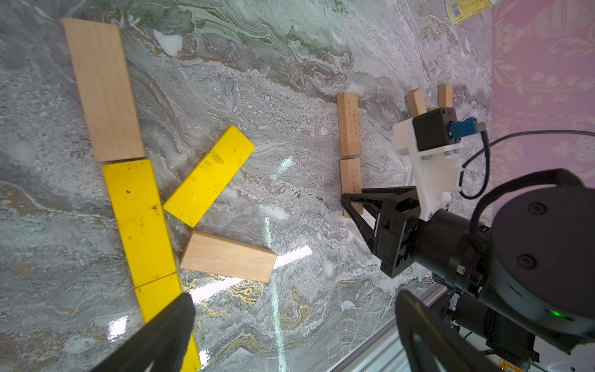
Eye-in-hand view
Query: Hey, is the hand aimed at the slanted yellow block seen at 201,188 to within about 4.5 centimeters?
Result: no
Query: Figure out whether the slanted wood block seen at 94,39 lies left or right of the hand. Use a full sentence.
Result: The slanted wood block seen at 94,39 is positioned to the gripper's left.
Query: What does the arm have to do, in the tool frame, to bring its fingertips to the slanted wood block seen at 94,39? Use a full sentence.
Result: In the end effector's own frame, reaching the slanted wood block seen at 94,39 takes a move of 138 millimeters left, 106 millimeters up and 107 millimeters forward.
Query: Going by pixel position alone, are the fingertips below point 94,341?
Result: No.
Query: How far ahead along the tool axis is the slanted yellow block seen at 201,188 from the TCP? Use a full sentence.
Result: The forward offset of the slanted yellow block seen at 201,188 from the gripper's fingertips along the gripper's pointing direction is 99 millimeters.
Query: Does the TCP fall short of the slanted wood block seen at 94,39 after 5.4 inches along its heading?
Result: no
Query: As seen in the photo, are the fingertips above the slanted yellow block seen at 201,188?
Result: No.
